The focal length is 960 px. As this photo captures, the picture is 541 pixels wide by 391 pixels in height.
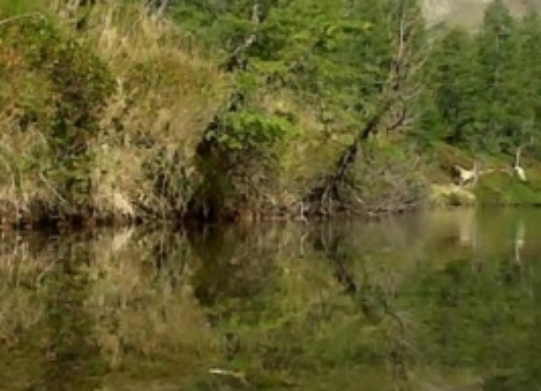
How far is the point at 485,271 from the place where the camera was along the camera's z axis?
10046mm

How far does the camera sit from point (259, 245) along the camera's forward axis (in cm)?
1266

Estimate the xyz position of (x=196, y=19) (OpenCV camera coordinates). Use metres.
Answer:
(-1.57, -3.74, 20.29)

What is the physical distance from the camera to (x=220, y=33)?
63.7 feet

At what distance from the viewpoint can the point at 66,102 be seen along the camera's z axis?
1248 cm

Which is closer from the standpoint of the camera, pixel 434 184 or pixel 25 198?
pixel 25 198

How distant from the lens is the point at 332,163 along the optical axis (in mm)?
20611

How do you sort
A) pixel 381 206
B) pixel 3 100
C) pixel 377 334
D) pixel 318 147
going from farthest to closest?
pixel 381 206 > pixel 318 147 > pixel 3 100 > pixel 377 334

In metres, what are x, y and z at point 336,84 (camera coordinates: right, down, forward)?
(1.69, -2.84, 24.47)

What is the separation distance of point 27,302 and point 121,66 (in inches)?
299

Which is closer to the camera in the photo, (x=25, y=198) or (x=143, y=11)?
(x=25, y=198)

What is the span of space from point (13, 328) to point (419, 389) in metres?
2.40

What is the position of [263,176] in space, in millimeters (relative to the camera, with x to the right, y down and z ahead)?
(-128, -367, 17837)

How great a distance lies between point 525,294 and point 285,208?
11.1m

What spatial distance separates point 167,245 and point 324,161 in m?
8.86

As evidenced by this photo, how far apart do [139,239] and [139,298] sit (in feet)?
18.9

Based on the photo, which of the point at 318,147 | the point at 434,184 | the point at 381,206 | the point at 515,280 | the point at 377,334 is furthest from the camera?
the point at 434,184

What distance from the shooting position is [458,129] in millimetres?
65946

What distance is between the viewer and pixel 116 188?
13.9 metres

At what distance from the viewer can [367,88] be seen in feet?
96.7

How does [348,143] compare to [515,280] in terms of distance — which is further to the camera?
[348,143]

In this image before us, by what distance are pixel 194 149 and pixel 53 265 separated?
669 cm

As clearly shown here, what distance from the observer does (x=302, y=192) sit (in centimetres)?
1939
